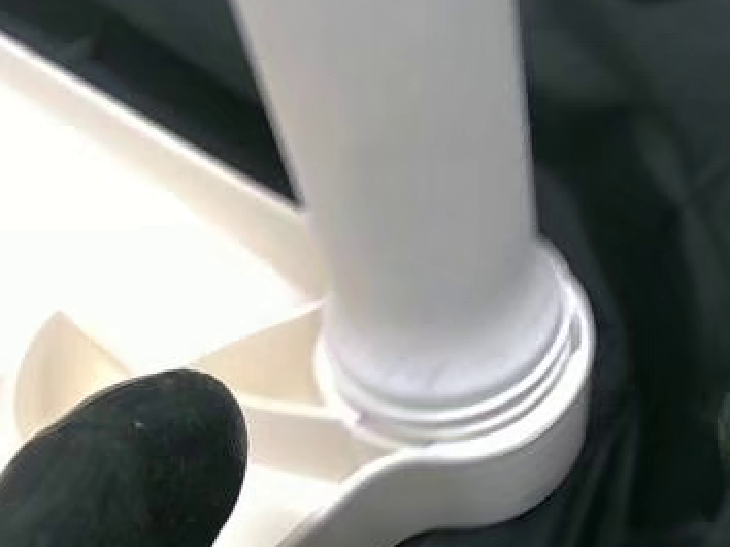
1. Of point (x=677, y=320) and point (x=46, y=459), which lies nearer to the camera?
point (x=46, y=459)
2. What is the distance between the camera and the socket @ (x=467, y=417), in centimetres? No need to be exact. Digits only.
16
3. distance camera point (x=231, y=420)
Report lengths in centimetres. No need to be exact. Digits only.
9
4. Let me know the depth of point (x=250, y=5). Report lengths in centimetres. No need to be exact. Digits only.
13
5. Distance from camera to point (x=209, y=502): does it exceed 18 cm?
No
